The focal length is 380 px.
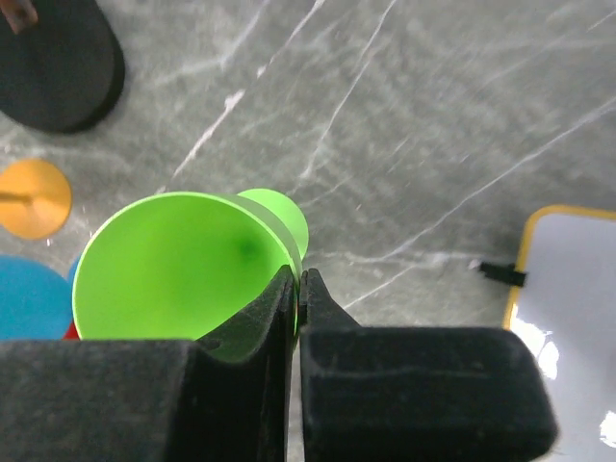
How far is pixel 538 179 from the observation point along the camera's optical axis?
0.335 m

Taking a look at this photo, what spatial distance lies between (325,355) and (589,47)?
0.415 meters

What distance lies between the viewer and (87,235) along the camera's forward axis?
0.348 m

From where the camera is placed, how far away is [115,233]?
138mm

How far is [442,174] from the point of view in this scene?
0.337 m

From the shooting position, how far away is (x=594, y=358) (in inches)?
10.93

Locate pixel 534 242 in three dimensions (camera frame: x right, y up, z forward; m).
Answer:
(0.178, -0.011, 0.305)

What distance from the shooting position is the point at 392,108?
337 mm

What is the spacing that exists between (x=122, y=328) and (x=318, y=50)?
0.933 ft

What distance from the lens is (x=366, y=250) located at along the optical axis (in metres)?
0.341

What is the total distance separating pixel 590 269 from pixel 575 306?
0.030m

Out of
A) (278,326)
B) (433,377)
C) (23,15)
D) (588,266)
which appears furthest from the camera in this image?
(23,15)

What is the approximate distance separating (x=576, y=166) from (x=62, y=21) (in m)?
0.470

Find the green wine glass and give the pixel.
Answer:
(173, 259)

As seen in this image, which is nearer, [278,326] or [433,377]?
[433,377]

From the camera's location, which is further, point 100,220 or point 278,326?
point 100,220

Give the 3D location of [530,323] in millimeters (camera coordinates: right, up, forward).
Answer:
(174, -77, 302)

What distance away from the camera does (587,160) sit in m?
0.333
